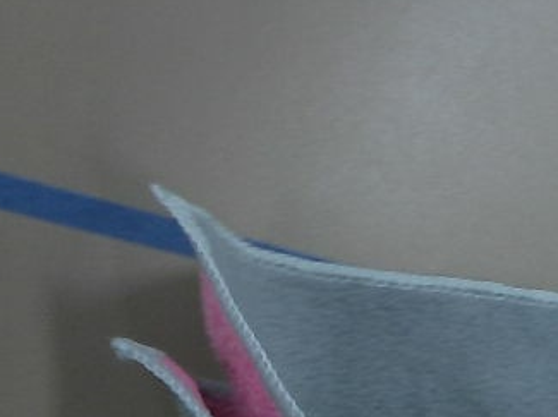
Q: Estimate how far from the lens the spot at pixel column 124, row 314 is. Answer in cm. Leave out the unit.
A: 23.0
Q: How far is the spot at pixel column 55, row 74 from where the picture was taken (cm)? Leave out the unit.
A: 24.3
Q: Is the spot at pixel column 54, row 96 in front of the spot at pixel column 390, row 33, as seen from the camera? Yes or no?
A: yes
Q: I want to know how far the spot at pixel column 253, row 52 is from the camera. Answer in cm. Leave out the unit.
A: 26.4
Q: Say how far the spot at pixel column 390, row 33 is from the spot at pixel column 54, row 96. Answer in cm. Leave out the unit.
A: 11.5
